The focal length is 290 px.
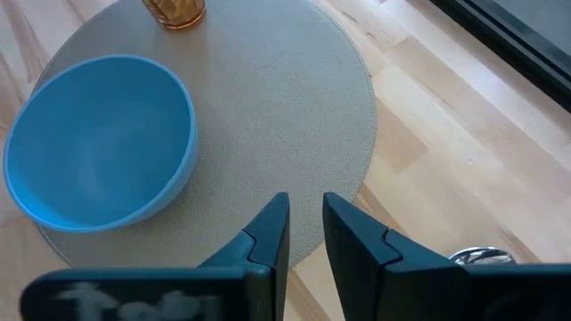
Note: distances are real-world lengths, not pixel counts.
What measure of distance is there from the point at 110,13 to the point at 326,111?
0.988 feet

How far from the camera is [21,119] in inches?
9.19

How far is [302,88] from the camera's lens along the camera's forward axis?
1.035ft

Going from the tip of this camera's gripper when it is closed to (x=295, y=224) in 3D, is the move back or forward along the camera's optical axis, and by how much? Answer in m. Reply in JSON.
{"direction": "forward", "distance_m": 0.160}

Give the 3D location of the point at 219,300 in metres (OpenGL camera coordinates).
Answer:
(-0.008, -0.017, -0.034)

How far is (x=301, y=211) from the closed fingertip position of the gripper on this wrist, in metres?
0.166

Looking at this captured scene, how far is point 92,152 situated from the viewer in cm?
27.5

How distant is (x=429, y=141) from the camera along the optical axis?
0.956ft

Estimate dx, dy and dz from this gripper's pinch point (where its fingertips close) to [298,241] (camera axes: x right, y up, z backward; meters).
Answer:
(0.003, -0.055, -0.155)

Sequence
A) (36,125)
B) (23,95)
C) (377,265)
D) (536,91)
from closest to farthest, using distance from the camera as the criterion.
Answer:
(377,265), (36,125), (536,91), (23,95)

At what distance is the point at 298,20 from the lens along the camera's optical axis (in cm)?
34.6

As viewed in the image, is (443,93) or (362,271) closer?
(362,271)

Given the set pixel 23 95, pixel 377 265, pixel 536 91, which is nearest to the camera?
pixel 377 265

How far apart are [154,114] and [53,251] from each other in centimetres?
16.0

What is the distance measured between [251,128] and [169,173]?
91 millimetres

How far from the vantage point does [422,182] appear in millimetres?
278

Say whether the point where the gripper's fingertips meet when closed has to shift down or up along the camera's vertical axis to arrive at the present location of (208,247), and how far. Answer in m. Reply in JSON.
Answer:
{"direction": "down", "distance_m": 0.062}

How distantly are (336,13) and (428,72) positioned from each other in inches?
5.05

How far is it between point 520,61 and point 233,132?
0.316m

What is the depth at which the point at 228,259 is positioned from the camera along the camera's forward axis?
61mm

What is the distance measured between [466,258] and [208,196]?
9.30 inches

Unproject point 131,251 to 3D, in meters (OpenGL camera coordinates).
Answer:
(-0.141, -0.085, -0.268)

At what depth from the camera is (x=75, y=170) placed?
26.1 cm

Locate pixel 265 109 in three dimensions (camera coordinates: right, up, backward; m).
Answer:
(-0.019, 0.054, -0.309)

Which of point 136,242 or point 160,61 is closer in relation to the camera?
point 136,242

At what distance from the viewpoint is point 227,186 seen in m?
0.284
